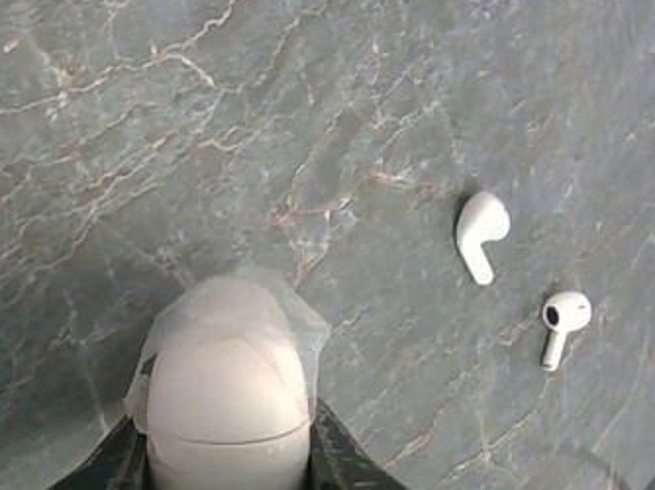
Between pixel x=455, y=157 and pixel x=361, y=204, the one more in the foreground is pixel x=361, y=204.
Looking through the camera, pixel x=201, y=187 is about 15.9 centimetres away.
Of pixel x=20, y=251 and pixel x=297, y=483, the one sitting further away is pixel x=20, y=251.
Pixel x=2, y=287 sits 12.6 centimetres from the camera.
